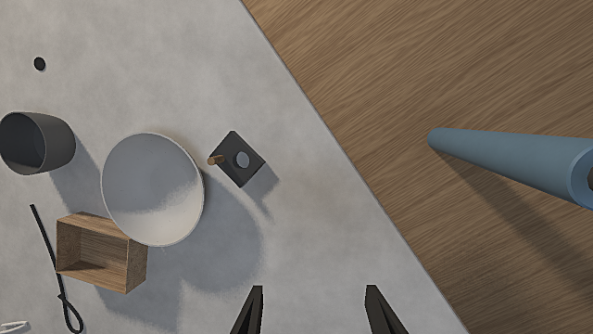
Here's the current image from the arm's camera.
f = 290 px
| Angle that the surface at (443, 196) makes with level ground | 0° |
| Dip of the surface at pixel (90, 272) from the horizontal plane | 90° |
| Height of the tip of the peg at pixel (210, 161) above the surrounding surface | 33 mm |
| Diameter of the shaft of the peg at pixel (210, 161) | 12 mm |
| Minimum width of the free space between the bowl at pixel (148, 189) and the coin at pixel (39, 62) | 231 mm |
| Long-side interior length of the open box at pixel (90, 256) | 145 mm |
